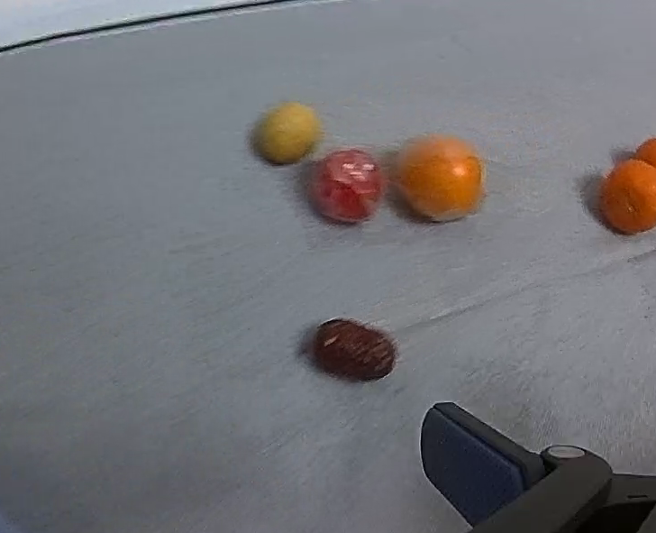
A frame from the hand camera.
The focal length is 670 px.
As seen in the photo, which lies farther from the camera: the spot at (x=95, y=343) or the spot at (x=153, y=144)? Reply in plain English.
In this photo, of the spot at (x=95, y=343) and the spot at (x=153, y=144), the more distant one is the spot at (x=153, y=144).
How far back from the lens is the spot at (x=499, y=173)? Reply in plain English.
In camera coordinates, the spot at (x=499, y=173) has a depth of 325 mm.
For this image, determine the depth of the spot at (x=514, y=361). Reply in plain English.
The distance from the camera to the spot at (x=514, y=361) comes out to 276 mm.
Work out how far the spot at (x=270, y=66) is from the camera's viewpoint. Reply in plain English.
The spot at (x=270, y=66) has a depth from the camera of 336 mm.
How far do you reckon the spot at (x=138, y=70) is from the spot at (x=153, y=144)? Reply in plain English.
As the crow flies, the spot at (x=138, y=70) to the spot at (x=153, y=144) is 50 mm.
